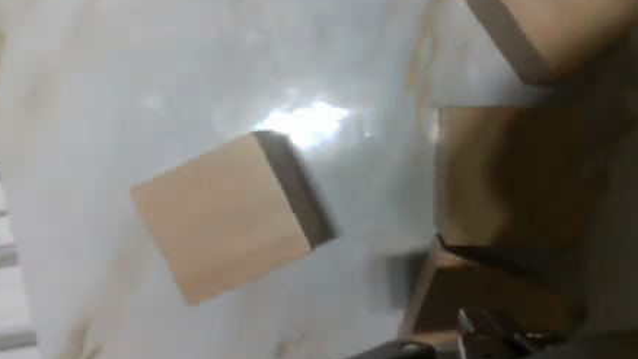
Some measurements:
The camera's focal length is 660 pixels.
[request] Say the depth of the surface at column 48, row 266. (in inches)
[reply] It's about 14.2 inches away.
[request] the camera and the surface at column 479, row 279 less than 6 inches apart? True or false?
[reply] false
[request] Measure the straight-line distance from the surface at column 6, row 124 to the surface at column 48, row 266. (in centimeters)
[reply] It's about 7.6 centimeters.
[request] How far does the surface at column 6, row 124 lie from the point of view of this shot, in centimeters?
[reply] Approximately 35.6 centimeters.
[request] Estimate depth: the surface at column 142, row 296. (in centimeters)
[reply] About 35.7 centimeters.
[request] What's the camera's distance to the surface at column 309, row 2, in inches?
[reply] Its depth is about 13.3 inches.
